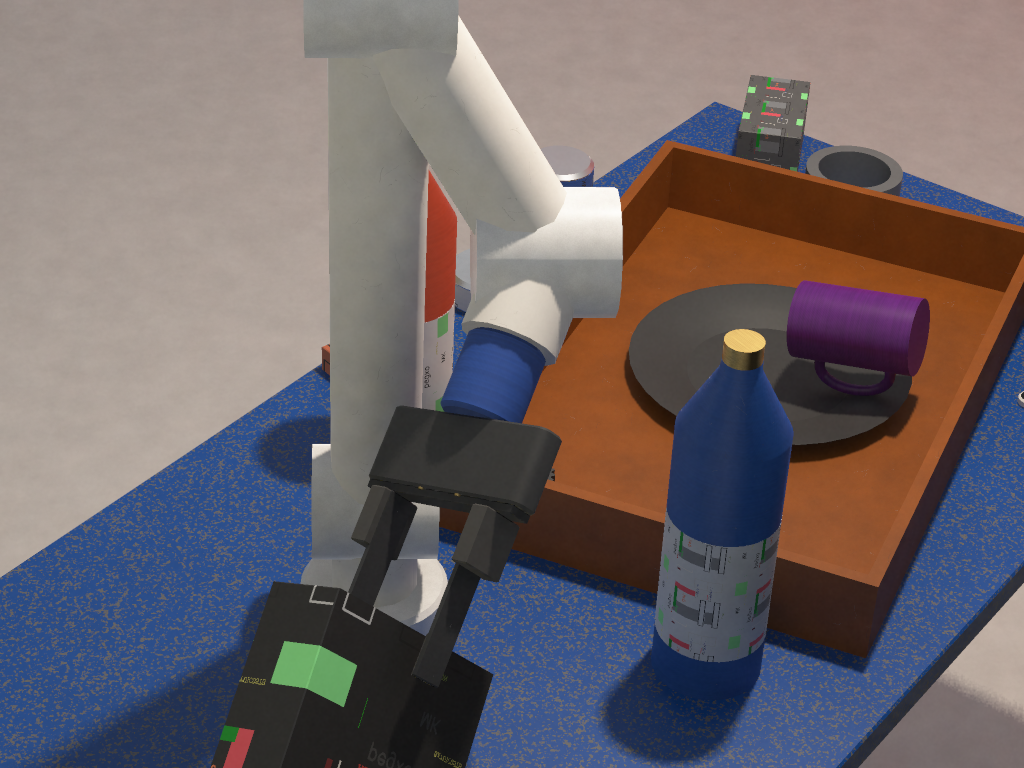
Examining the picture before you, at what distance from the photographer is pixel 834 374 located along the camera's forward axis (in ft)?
7.056

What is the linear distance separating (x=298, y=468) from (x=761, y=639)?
1.522 feet

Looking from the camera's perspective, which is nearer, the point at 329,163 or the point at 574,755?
the point at 329,163

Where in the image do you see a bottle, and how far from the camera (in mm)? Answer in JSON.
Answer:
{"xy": [722, 528], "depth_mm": 1689}

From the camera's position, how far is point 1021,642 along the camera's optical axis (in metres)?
3.105

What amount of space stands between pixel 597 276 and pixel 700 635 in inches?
14.03

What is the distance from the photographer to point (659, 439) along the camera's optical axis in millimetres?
2062

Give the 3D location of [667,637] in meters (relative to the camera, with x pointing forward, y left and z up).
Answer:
(1.775, -0.121, -0.197)

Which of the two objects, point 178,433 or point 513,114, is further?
point 178,433

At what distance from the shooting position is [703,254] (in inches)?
91.51

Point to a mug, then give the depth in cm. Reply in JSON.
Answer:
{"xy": [858, 332], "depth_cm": 204.5}

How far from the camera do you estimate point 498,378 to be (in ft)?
4.972

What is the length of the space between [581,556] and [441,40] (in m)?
0.585

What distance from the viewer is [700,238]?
2.350 metres

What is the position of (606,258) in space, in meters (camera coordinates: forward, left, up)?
(1.526, -0.063, 0.084)

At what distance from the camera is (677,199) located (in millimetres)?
2389

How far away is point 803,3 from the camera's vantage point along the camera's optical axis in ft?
15.462

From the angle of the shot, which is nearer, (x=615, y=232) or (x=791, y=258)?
(x=615, y=232)

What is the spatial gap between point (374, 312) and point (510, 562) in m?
0.373
